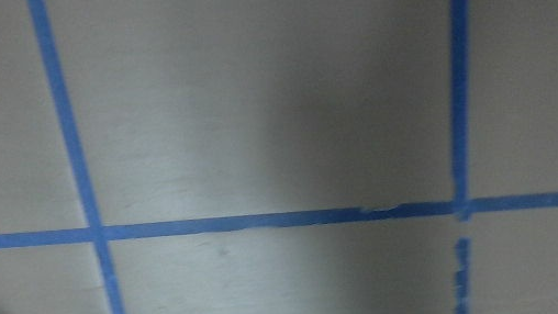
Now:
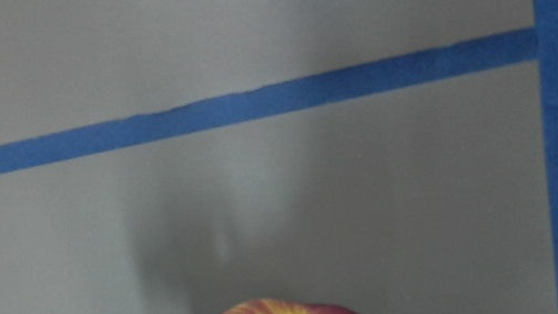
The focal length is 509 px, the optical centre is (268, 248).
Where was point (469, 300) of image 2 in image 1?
out of view
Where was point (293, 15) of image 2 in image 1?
out of view
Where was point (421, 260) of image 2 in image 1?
out of view
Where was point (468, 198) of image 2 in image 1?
out of view
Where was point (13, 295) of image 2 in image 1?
out of view
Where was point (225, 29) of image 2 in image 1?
out of view
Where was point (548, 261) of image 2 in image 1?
out of view
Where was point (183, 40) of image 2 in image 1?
out of view
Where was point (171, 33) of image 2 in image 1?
out of view
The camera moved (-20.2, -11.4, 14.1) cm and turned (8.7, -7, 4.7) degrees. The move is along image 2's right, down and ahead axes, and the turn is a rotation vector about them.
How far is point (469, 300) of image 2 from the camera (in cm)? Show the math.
In image 1: out of view, so can't triangulate
Depth ≈ 17.7 cm
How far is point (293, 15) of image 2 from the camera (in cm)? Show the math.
In image 1: out of view, so can't triangulate
Depth ≈ 16.1 cm
